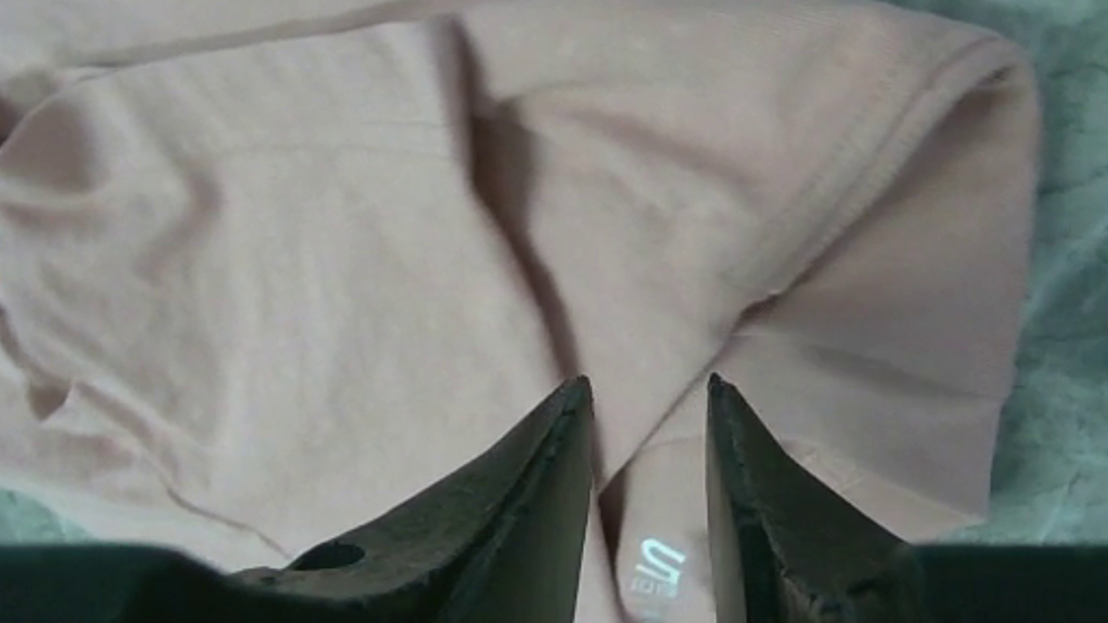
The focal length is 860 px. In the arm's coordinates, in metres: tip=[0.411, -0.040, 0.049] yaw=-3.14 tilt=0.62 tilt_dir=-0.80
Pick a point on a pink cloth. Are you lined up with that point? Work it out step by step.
Pink cloth: pixel (342, 162)
Going straight down, the gripper lands at: (700, 345)
Gap right in the picture ≈ -0.093 m
Gap up in the picture ≈ 0.024 m
Picture right, in the arm's axes = (cos(yaw), sin(yaw)) = (cos(-3.14), sin(-3.14)) = (-1.000, -0.002)
Picture up, in the arm's axes = (-sin(yaw), cos(yaw)) = (0.002, -1.000)
Move = gap right × picture right + gap up × picture up = -0.093 × (-1.000, -0.002) + 0.024 × (0.002, -1.000) = (0.093, -0.024) m
New position = tip + move = (0.411, -0.040) + (0.093, -0.024) = (0.504, -0.064) m
Length of the move = √(0.093² + (-0.024)²) = 0.096 m
Lined up (within 0.02 m)? 0.096 ≥ 0.02, so no
